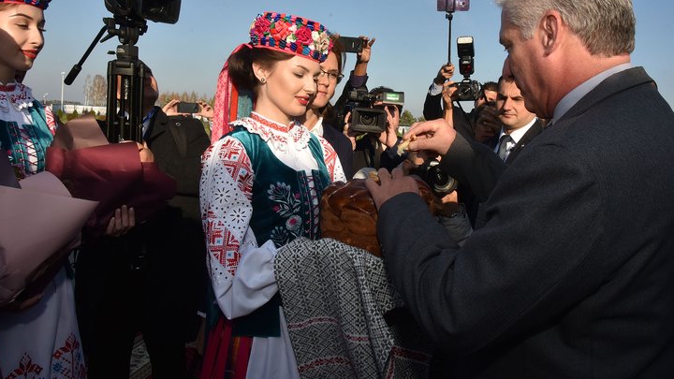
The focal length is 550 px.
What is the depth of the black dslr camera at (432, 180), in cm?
197.6
